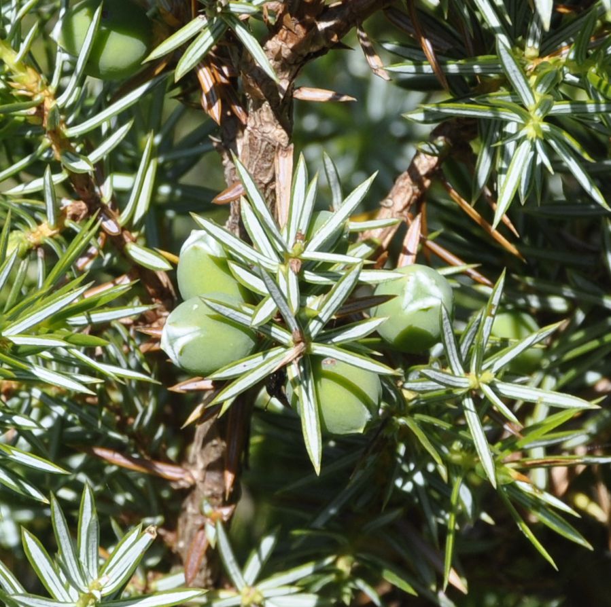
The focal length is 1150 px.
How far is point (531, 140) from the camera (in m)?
0.117
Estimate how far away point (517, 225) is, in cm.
14.9
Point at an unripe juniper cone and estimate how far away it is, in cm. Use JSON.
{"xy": [413, 308], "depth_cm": 11.9}
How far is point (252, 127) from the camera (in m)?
0.123
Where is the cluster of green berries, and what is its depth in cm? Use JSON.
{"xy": [330, 374], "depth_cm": 11.5}
